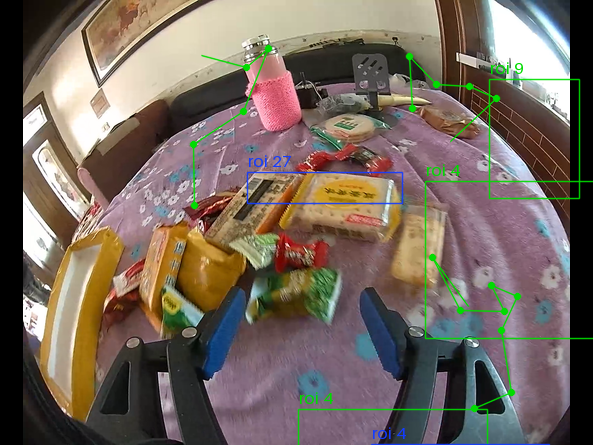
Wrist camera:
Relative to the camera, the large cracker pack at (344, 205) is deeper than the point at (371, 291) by 66 millimetres.
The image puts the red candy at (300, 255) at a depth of 159 millimetres.
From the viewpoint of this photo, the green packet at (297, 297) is 127 millimetres away.
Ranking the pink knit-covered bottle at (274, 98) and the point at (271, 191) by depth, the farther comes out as the pink knit-covered bottle at (274, 98).
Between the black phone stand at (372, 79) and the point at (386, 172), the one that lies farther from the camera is the black phone stand at (372, 79).
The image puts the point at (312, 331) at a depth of 136 millimetres.
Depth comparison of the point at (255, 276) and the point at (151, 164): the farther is the point at (151, 164).
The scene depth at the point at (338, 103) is 312 millimetres.
